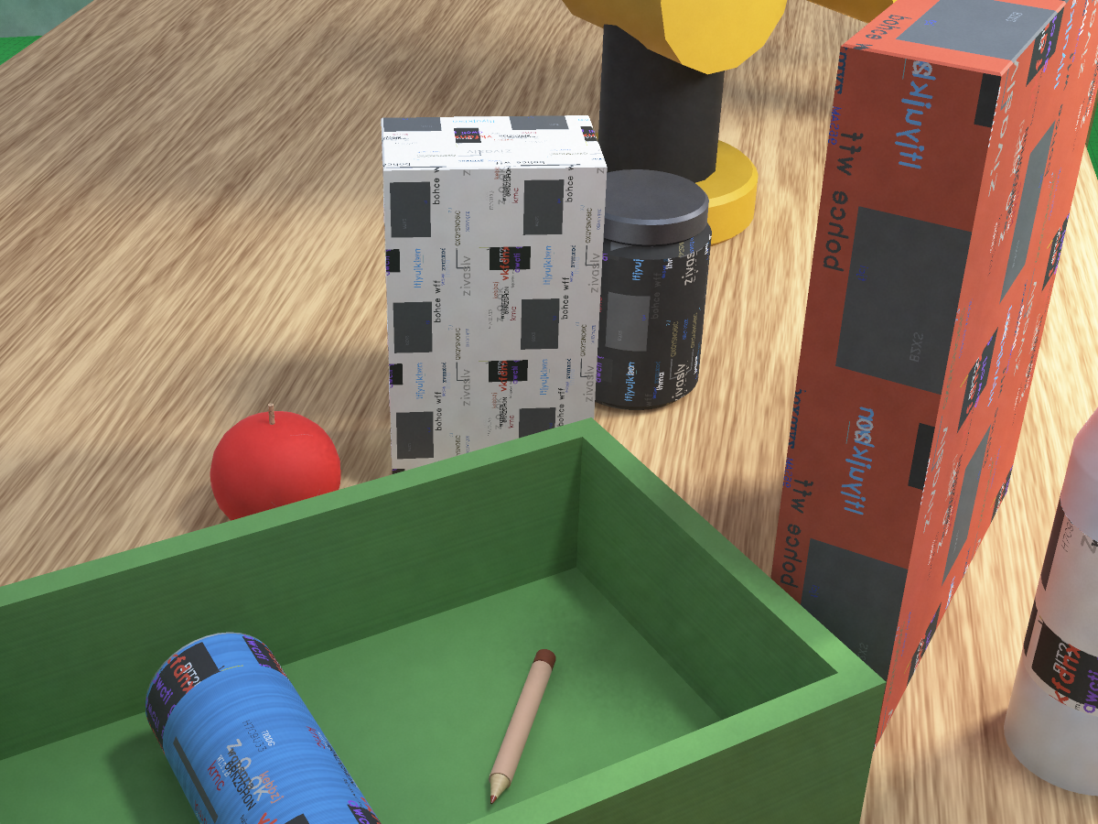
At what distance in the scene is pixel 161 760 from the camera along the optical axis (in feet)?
1.978

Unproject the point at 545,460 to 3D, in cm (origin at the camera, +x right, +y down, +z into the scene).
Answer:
(-0.1, 2.1, 67.4)

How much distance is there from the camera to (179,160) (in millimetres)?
1119

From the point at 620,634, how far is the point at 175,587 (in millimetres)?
194

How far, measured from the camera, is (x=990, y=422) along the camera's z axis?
661 mm

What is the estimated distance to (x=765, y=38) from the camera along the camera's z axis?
97.6cm

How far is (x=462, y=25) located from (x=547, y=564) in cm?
82.0

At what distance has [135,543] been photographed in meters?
0.727

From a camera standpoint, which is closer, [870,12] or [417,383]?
[417,383]

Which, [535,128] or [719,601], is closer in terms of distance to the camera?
[719,601]

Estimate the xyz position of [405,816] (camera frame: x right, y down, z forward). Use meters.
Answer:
(-0.054, 0.153, 0.582)

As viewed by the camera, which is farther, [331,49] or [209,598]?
[331,49]

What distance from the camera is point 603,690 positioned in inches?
25.37

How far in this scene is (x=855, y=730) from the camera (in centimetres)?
55.1

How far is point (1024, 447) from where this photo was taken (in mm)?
821

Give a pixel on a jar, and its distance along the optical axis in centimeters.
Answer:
[651,289], 79.7 centimeters

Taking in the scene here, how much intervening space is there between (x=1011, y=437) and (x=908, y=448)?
0.692ft

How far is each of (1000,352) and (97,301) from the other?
0.549 meters
